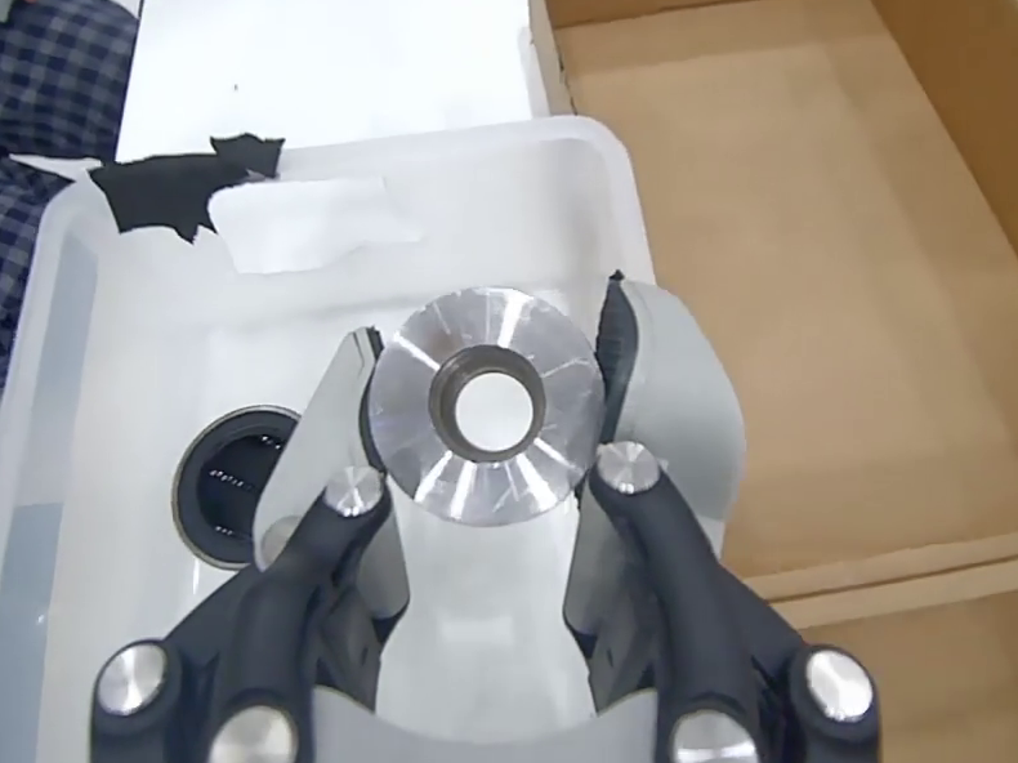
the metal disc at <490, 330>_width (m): 0.041
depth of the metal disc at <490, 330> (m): 0.112
